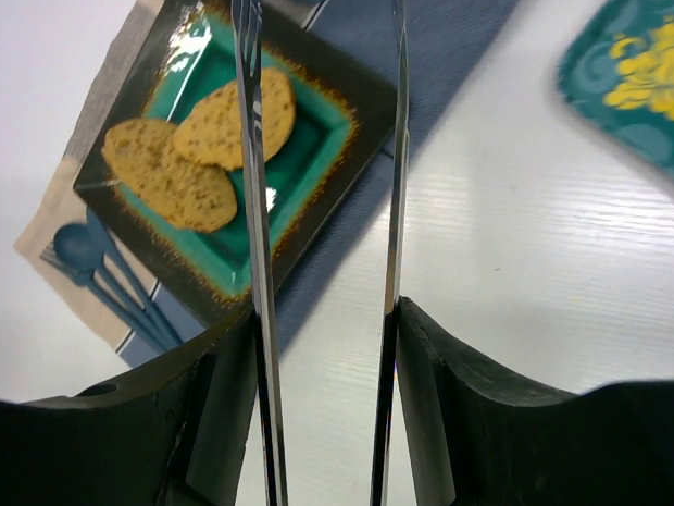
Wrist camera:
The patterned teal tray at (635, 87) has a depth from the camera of 8.9 inches.
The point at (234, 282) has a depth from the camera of 12.1 inches.
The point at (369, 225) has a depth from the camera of 11.2 inches.
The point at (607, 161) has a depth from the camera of 9.2 inches.
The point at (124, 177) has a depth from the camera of 11.5 inches.
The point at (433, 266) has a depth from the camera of 10.7 inches.
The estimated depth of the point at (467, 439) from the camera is 2.3 inches.
